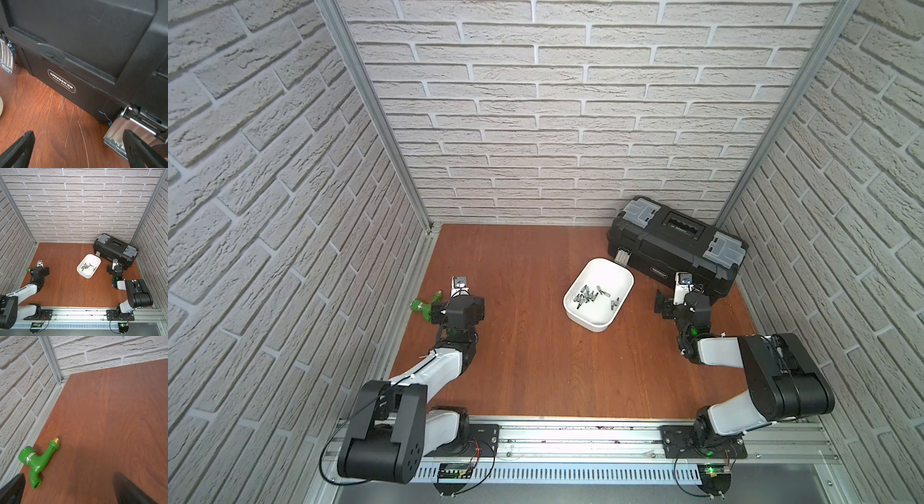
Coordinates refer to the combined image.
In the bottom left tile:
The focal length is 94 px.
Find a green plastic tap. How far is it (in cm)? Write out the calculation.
Pixel: (37, 459)
Endpoints: (21, 451), (47, 464)
Apparent size = √((47 - 21)² + (464 - 451)²) = 29 px
True size ≈ 7.2 cm
Distance from the camera = focal length · true size / apparent size = 94 · 7.2 / 29 = 23.3 cm
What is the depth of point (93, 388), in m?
0.343
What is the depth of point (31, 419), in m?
0.358
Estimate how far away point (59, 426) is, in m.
0.288
